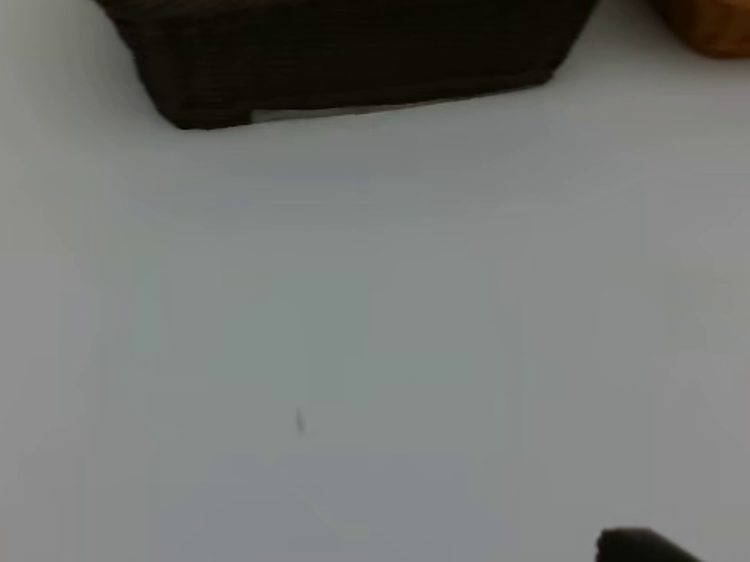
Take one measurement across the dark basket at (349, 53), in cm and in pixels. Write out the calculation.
Physical size ~ 24.4 cm
Opposite edges: (125, 44), (573, 44)
Size in pixels = 573 - 125 = 448 px
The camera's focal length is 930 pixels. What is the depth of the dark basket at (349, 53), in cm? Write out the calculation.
Depth = focal length * physical size / size in pixels = 930 * 24.4 / 448 = 50.7 cm
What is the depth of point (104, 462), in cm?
40.5
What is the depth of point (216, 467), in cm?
40.4
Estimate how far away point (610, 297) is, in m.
0.460
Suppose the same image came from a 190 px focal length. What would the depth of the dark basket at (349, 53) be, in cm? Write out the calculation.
Depth = focal length * physical size / size in pixels = 190 * 24.4 / 448 = 10.3 cm
